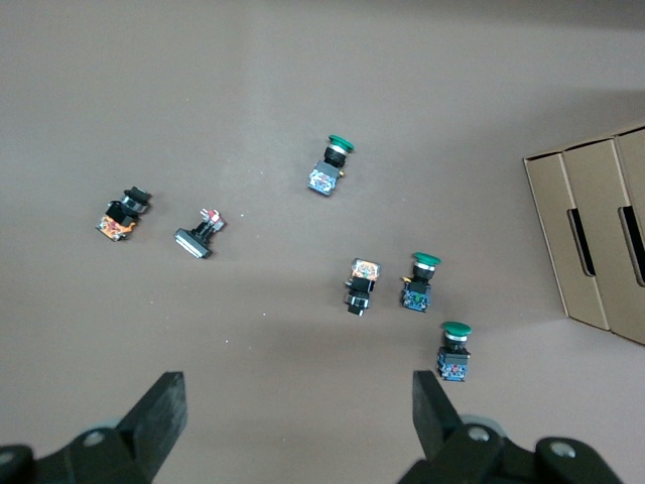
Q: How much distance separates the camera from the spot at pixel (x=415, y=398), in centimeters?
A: Around 14.6 centimeters
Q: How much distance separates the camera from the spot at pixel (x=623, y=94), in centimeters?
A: Around 54.7 centimeters
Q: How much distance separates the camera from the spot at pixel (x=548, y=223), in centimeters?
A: Around 54.0 centimeters
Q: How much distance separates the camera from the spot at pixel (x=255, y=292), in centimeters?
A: Around 56.1 centimeters
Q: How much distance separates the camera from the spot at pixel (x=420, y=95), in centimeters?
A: Around 54.5 centimeters
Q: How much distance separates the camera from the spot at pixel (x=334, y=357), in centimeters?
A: Around 56.8 centimeters
